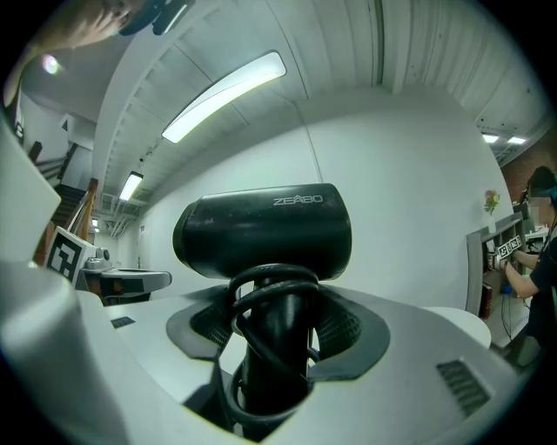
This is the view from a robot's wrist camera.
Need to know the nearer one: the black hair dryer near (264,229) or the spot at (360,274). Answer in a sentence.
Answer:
Between the spot at (360,274) and the black hair dryer near (264,229), the nearer to the camera turns out to be the black hair dryer near (264,229).
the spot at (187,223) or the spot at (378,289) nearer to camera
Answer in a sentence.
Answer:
Checking the spot at (187,223) against the spot at (378,289), the one with less depth is the spot at (187,223).
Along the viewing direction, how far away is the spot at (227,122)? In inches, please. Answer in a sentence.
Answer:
In camera coordinates, the spot at (227,122) has a depth of 49.2 in.
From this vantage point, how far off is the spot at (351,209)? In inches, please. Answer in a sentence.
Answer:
The distance between the lens and the spot at (351,209) is 30.2 in.
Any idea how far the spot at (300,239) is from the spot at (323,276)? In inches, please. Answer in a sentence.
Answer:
The spot at (300,239) and the spot at (323,276) sit about 1.6 in from each other.
